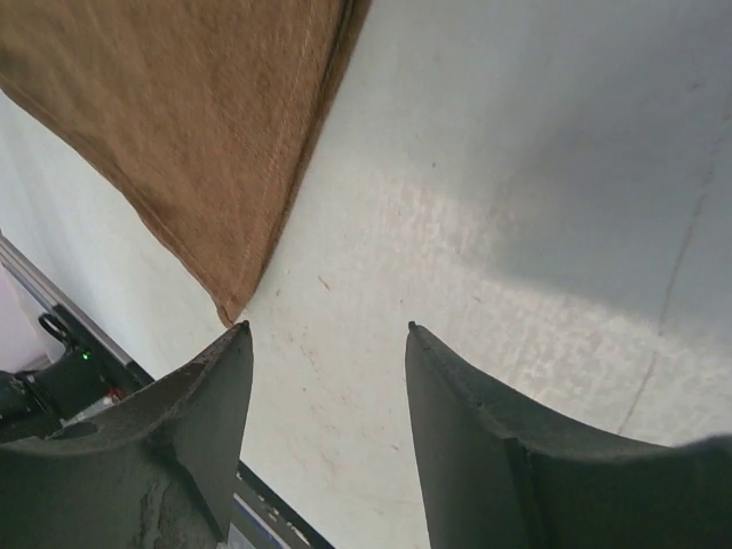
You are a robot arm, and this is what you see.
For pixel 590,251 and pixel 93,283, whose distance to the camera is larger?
Pixel 93,283 is the farther one.

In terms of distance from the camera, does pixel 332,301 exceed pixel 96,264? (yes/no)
no

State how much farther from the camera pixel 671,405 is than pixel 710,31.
Close to 0.041 m.

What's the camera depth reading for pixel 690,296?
It's 0.120 m away.

